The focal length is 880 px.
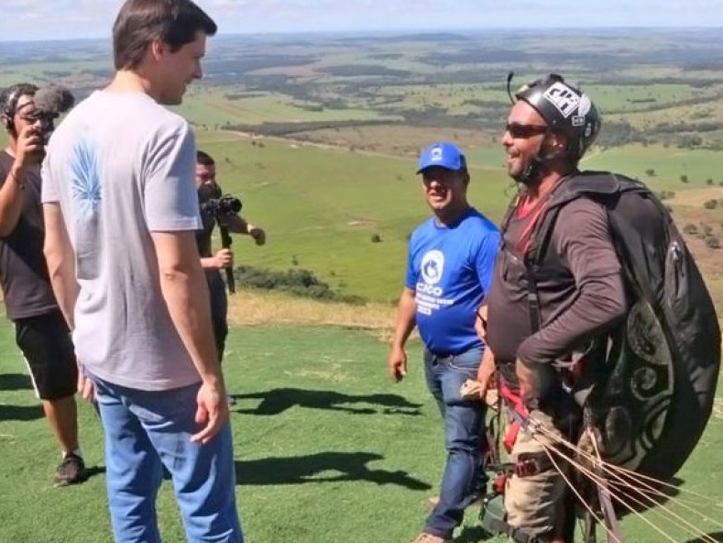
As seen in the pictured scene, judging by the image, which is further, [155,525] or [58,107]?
[58,107]

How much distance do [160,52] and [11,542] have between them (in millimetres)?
3124

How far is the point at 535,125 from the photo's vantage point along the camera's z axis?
3268 mm

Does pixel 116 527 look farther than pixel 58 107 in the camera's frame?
No

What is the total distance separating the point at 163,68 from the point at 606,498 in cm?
221

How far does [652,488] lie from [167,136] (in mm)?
2192

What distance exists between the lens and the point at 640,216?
306 centimetres

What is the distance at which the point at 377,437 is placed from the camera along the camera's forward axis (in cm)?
672

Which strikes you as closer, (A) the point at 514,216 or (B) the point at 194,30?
(B) the point at 194,30

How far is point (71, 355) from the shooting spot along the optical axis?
518 cm

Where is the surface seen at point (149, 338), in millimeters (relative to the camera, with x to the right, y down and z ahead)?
(-716, 228, 2973)

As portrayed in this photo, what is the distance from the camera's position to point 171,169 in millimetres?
2706

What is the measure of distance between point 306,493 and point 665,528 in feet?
7.15

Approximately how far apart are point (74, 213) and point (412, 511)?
3111 mm

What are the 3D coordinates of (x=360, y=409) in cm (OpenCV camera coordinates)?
(-1, 121, 772)

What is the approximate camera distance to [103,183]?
283 centimetres

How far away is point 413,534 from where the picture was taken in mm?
4986

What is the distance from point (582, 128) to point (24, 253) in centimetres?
332

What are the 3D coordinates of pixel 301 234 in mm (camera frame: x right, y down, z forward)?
(-4450, -2731, 64605)

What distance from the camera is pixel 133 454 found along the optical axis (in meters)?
3.35

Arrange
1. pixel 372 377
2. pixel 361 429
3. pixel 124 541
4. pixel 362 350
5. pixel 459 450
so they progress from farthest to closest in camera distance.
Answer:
pixel 362 350 → pixel 372 377 → pixel 361 429 → pixel 459 450 → pixel 124 541

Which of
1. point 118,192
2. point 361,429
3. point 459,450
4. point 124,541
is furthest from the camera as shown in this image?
point 361,429

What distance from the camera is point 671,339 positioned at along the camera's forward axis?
3059 millimetres
